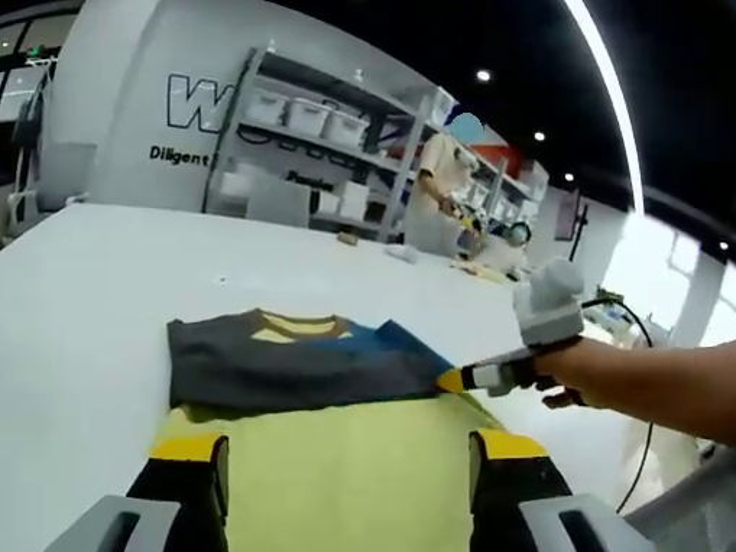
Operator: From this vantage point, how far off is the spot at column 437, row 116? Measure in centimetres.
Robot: Approximately 274.0 cm.
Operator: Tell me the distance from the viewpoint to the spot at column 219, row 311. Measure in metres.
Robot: Approximately 0.371 m.
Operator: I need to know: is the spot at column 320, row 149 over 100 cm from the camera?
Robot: Yep.
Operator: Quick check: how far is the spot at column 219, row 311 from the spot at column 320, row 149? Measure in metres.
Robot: Approximately 2.717 m.
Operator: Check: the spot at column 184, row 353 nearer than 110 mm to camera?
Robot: Nope.
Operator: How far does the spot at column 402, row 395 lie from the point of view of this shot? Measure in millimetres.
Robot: Approximately 318 mm.
